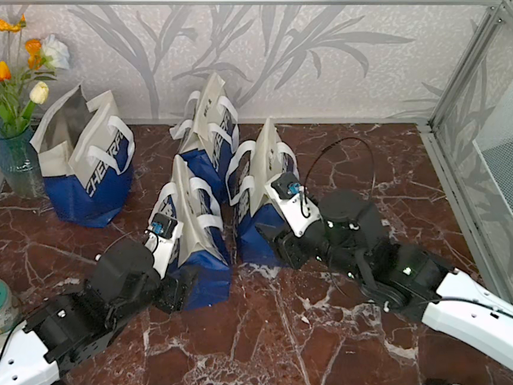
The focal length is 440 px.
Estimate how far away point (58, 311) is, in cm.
54.4
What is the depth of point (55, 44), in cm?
100.8
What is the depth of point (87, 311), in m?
0.566
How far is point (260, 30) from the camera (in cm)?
106.3
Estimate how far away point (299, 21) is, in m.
1.046
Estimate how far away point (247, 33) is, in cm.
106.6
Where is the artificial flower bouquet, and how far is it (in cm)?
(8, 97), 93.2 cm
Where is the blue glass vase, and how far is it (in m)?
(18, 159), 0.989 m
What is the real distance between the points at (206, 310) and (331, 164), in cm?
50.4
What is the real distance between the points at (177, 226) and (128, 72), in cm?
60.3
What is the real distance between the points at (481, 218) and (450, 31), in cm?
46.5
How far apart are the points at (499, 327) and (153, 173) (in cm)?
81.0
